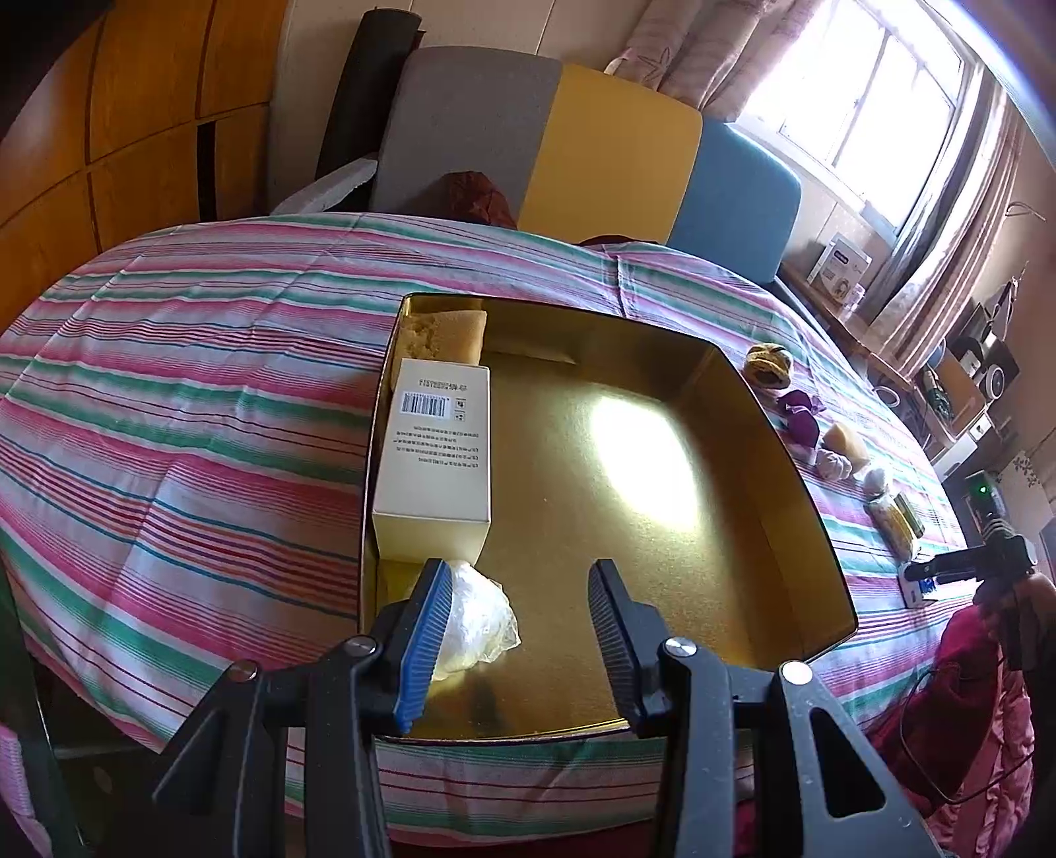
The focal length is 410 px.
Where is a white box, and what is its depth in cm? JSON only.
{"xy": [434, 472], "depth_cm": 17.4}
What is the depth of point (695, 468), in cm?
30.0
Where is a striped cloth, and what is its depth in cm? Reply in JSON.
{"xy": [189, 385], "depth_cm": 23.1}
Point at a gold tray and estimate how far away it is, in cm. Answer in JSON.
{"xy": [635, 451], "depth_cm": 29.4}
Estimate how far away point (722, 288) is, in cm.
50.3
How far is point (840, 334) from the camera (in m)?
0.861
